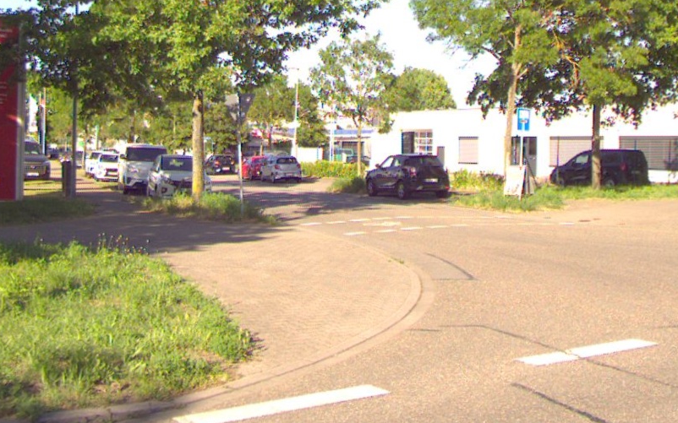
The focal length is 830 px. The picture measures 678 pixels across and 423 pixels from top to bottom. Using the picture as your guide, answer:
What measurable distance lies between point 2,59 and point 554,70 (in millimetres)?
19216

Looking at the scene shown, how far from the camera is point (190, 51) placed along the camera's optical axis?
16.5 m

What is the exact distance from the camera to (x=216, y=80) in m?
16.9

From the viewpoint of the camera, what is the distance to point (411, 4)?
25.2 meters

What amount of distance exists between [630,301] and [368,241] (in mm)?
6159

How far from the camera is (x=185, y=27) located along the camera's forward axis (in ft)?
54.3

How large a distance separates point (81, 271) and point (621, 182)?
921 inches

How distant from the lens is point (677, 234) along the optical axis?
52.2 ft

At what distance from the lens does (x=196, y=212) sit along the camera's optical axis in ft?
60.9

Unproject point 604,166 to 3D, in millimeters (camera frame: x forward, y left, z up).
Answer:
(37451, -11458, 1922)

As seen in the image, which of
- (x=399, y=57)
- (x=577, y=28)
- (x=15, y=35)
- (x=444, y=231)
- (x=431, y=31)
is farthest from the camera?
(x=399, y=57)

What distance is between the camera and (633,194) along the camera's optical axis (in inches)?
1036

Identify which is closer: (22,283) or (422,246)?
(22,283)

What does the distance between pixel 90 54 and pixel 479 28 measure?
11276mm

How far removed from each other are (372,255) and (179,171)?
12883 millimetres

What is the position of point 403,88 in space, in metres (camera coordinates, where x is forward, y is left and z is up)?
(36.40, -2.78, 5.19)

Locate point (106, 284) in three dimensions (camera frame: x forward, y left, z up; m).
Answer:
(8.37, 2.37, -0.71)

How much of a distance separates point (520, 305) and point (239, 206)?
11633 millimetres

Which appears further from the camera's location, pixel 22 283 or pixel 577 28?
pixel 577 28

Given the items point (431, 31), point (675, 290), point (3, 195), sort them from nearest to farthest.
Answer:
point (675, 290) < point (3, 195) < point (431, 31)

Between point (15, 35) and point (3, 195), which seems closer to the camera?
point (3, 195)

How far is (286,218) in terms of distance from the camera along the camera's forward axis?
18.9 meters

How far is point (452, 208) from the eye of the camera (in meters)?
22.1
